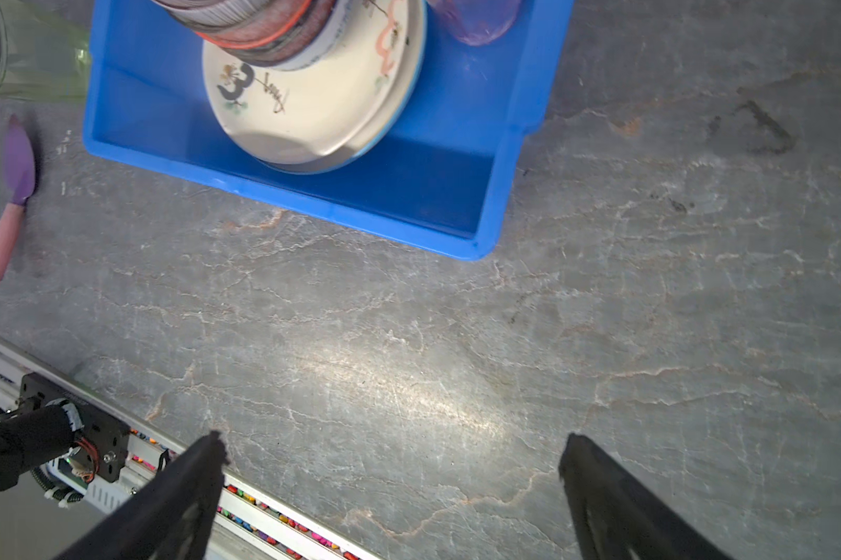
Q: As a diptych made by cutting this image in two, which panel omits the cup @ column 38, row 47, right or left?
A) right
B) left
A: A)
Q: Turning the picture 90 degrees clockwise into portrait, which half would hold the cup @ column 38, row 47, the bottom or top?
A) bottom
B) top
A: B)
